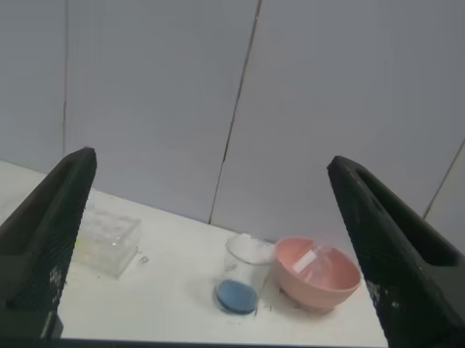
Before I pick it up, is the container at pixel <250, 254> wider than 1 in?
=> yes
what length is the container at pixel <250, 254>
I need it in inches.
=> I'd guess 4.7 in.
